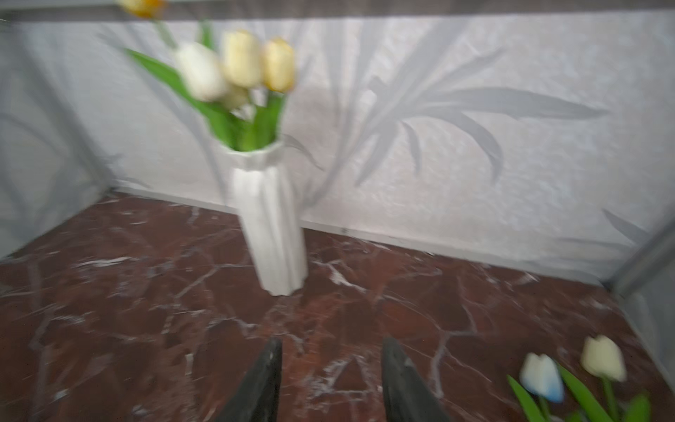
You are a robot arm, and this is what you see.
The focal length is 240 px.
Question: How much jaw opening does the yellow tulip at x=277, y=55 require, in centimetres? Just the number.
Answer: 3

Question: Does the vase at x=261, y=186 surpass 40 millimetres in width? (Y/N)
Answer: Y

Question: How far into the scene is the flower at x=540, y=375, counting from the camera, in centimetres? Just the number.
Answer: 27

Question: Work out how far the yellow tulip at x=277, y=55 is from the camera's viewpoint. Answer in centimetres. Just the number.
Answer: 22

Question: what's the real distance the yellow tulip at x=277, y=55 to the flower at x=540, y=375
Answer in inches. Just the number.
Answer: 17

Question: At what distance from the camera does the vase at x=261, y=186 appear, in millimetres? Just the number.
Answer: 279

